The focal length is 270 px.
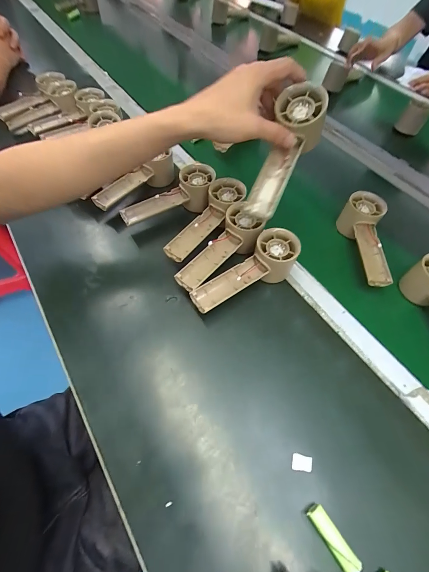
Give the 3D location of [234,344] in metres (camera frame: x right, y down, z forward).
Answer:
(0.024, 0.069, 0.321)

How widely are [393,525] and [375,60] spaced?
109.0 centimetres

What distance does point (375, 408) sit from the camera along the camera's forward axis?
0.995ft

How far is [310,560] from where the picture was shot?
0.23m

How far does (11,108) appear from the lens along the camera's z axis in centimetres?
54.6

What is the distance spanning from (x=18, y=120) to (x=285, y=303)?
63.4 cm

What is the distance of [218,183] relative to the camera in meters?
0.41

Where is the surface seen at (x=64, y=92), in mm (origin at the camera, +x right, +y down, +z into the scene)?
(-307, -395, 547)

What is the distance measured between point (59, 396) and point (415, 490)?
50.2cm

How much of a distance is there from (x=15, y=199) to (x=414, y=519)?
23.98 inches

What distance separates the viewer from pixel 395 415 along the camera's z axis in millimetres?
301

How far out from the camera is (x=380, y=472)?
0.28 m

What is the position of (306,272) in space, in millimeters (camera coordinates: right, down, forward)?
(137, -21, 402)

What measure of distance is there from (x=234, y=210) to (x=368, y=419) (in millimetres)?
308

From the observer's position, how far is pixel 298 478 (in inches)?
10.48

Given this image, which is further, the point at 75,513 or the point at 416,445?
the point at 75,513

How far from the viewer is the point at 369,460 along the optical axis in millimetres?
283

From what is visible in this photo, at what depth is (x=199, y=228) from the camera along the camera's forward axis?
0.40 meters

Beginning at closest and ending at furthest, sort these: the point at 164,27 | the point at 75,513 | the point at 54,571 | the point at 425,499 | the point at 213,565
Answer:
the point at 213,565 → the point at 425,499 → the point at 54,571 → the point at 75,513 → the point at 164,27

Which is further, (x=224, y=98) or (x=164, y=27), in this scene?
(x=164, y=27)

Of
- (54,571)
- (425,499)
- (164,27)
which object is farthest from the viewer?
(164,27)

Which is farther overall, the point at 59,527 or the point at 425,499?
the point at 59,527
